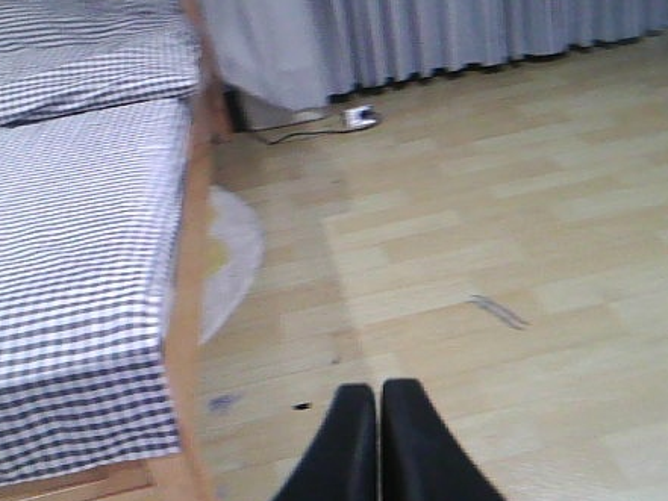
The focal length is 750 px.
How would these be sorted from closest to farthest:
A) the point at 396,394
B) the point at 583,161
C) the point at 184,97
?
the point at 396,394, the point at 184,97, the point at 583,161

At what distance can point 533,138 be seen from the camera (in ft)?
8.393

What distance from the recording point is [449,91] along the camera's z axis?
122.76 inches

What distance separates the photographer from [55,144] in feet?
5.740

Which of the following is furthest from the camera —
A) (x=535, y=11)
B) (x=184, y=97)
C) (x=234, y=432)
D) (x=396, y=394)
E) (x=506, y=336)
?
(x=535, y=11)

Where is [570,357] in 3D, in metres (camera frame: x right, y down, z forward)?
(0.492, 0.224, 1.553)

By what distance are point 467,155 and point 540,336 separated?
1.042 meters

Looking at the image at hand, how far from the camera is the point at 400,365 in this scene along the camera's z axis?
5.322 ft

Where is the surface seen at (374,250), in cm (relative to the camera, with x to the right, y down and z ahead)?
(11.3, 0.0, 207.1)

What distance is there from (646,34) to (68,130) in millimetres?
2569

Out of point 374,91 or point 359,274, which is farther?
point 374,91

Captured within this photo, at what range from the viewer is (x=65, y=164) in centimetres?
162.0

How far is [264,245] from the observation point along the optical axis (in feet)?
7.225

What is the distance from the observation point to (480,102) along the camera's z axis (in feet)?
9.666

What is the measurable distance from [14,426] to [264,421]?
57.6 cm

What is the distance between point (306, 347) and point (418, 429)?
5.407 ft

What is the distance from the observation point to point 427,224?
84.76 inches

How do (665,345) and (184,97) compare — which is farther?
(184,97)

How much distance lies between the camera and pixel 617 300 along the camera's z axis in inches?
66.73

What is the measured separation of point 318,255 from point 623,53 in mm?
1871

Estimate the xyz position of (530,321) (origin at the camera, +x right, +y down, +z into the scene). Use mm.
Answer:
(443, 160, 1681)

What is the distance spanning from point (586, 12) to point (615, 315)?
1.965 meters
